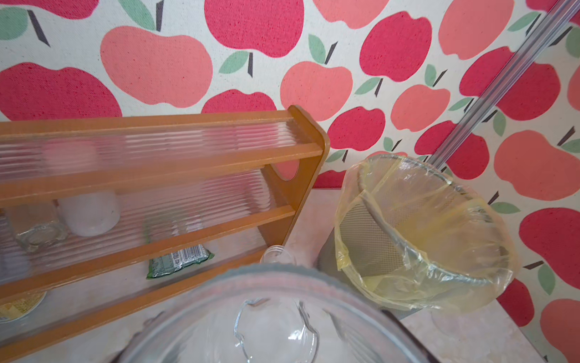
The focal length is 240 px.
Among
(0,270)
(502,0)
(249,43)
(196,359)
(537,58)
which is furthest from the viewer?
(537,58)

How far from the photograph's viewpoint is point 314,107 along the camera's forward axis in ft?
1.998

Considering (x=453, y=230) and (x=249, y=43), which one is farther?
(x=249, y=43)

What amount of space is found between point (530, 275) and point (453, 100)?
1.585 feet

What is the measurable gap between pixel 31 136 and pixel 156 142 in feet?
0.353

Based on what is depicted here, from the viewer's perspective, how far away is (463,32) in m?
0.612

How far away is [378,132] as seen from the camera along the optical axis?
2.413ft

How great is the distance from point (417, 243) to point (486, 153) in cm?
48.3

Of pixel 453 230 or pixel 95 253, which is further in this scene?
pixel 453 230

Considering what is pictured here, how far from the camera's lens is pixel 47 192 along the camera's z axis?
0.184m

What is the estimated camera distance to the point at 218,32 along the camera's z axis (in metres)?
0.434

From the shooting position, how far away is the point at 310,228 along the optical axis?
0.643 meters

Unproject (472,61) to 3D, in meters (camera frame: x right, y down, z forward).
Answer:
(0.478, -0.295, 0.672)

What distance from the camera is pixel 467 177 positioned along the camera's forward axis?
81.1 centimetres

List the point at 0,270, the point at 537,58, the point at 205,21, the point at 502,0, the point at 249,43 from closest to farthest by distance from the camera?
1. the point at 0,270
2. the point at 205,21
3. the point at 249,43
4. the point at 502,0
5. the point at 537,58

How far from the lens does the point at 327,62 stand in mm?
546

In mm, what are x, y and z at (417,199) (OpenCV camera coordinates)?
(250, 34, 492)

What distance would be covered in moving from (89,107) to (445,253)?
68.5 centimetres

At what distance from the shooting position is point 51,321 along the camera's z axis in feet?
1.117

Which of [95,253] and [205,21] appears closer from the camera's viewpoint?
[95,253]

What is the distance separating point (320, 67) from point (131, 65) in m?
0.377

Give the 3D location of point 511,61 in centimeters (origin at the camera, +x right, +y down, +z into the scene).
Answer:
(59.9, -30.4, 69.9)

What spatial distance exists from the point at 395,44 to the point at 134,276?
2.352 feet
